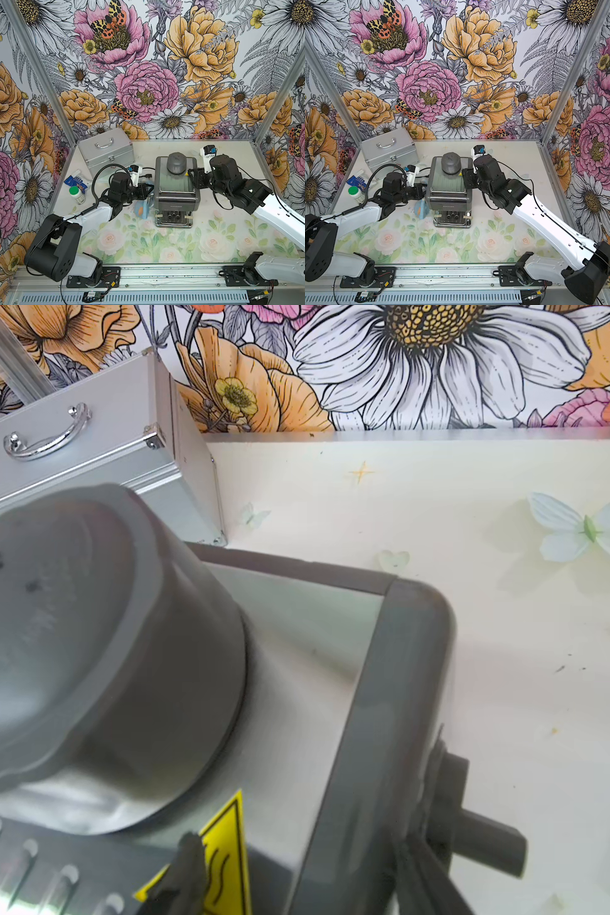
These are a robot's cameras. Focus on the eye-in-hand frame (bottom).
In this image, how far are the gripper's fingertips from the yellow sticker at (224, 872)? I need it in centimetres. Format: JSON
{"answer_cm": 1.9}

